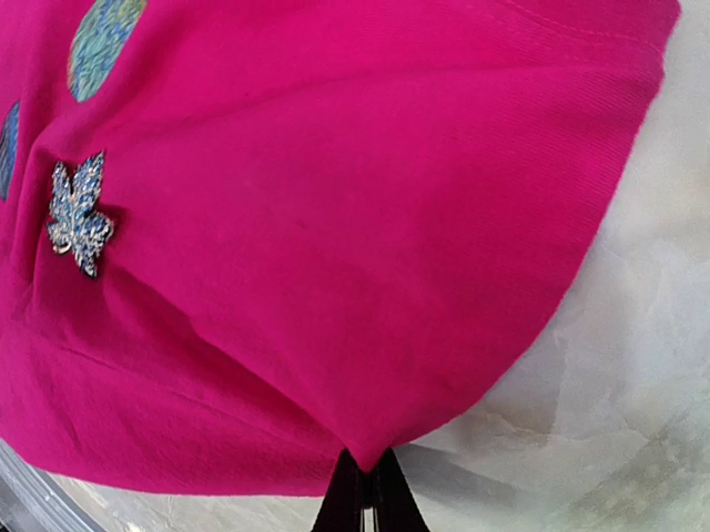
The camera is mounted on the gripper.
**If the photo were rotated 360 degrees, which side would the narrow sparkly blue brooch end up on, left or right?**
left

**Is the narrow sparkly blue brooch closer to the right or left edge of the photo?**
left

